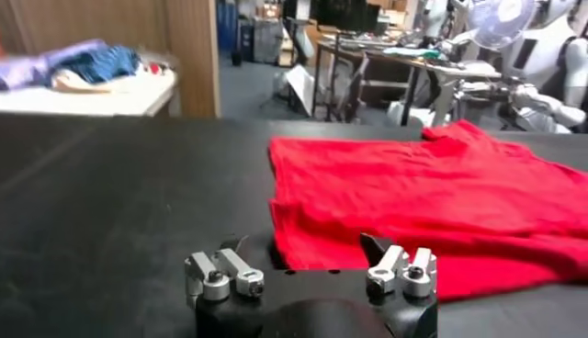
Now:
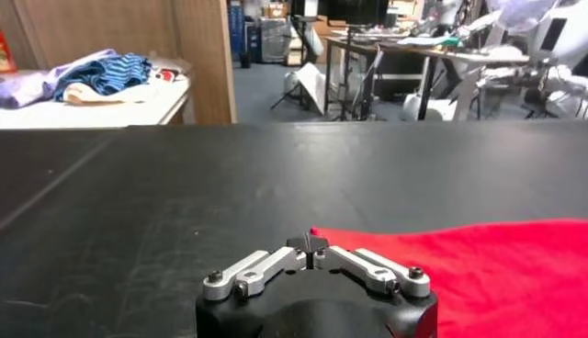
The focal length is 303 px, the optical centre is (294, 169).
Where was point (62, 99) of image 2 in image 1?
[50, 85]
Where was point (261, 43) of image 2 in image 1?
[253, 42]
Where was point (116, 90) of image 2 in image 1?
[103, 80]
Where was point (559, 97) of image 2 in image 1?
[526, 113]
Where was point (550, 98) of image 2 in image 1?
[519, 113]
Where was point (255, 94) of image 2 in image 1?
[244, 92]
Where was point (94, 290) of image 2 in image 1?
[80, 249]
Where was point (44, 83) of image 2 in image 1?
[33, 68]
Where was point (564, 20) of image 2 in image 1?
[535, 41]
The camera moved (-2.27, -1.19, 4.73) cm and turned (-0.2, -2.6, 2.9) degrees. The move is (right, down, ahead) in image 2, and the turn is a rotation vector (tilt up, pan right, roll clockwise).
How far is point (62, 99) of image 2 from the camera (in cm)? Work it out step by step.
Same point in image 1: (50, 85)
Lens distortion: small
With the camera's turn undone = (50, 85) rotated by (0.2, 2.6, -2.9) degrees = (68, 98)
Shift in x = 68 - 62 = 6 px, too small to triangulate
Estimated depth ≈ 65.6 cm
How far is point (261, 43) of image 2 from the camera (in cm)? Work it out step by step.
Same point in image 1: (253, 42)
Lens distortion: small
With the camera's turn undone = (253, 42) rotated by (0.2, 2.6, -2.9) degrees = (261, 43)
Shift in x = 261 - 261 = 0 px, too small to triangulate
Estimated depth ≈ 593.3 cm
